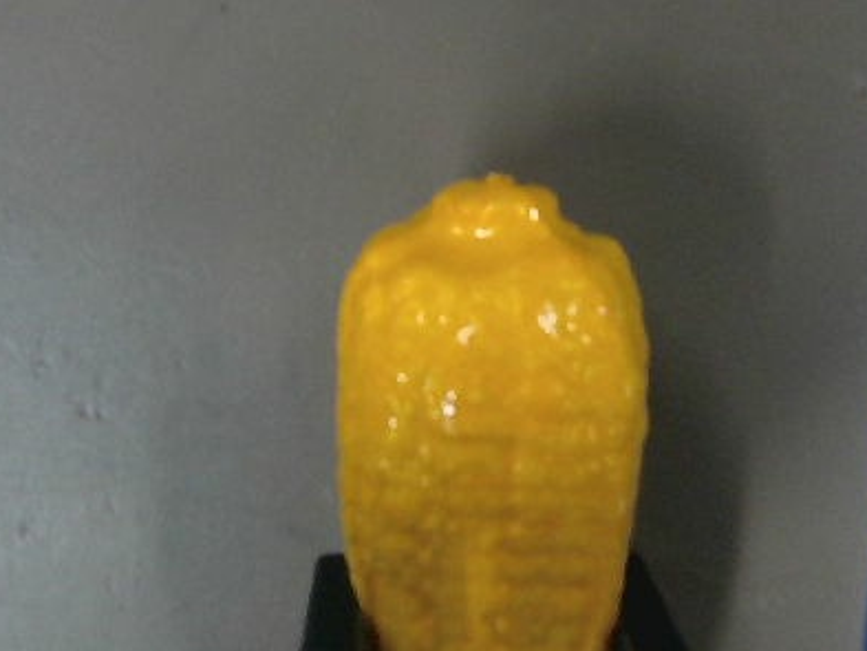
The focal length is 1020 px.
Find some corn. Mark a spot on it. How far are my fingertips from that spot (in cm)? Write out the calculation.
Where the fingertips would meet: pixel (479, 621), depth ≈ 16.0 cm
Corn: pixel (490, 422), depth ≈ 12.8 cm
Ahead = object depth − fingertip depth = 12.8 − 16.0 = -3.2 cm
Right of the fingertips ≈ -0.1 cm
Down from the fingertips ≈ -3.7 cm
Straight-line distance = √(ahead² + right² + down²) = √((-3.2)² + (-0.1)² + (-3.7)²) = 4.9 cm
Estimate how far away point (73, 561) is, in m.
0.183
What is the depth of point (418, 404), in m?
0.129
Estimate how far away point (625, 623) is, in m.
0.136
